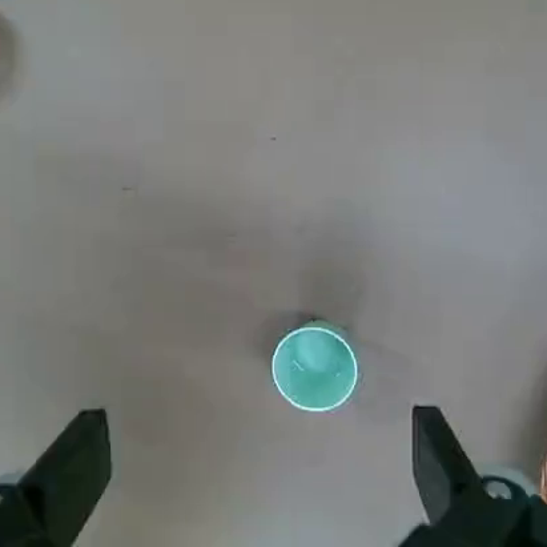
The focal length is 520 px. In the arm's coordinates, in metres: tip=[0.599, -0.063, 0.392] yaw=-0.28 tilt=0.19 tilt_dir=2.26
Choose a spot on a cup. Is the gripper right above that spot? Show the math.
Cup: pixel (316, 369)
Where the gripper would land: (344, 277)
Offset right in the picture ≈ -0.028 m
Offset up in the picture ≈ -0.092 m
Picture right, in the arm's axes = (cos(yaw), sin(yaw)) = (cos(-0.28), sin(-0.28)) = (0.961, -0.276)
Picture up, in the arm's axes = (-sin(yaw), cos(yaw)) = (0.276, 0.961)
Move = offset right × picture right + offset up × picture up = -0.028 × (0.961, -0.276) + (-0.092) × (0.276, 0.961) = (-0.052, -0.081) m
Goal = tip + move = (0.599, -0.063) + (-0.052, -0.081) = (0.547, -0.144) m
Distance to move = √((-0.052)² + (-0.081)²) = 0.096 m
Lined up (within 0.02 m)? 0.096 ≥ 0.02, so no
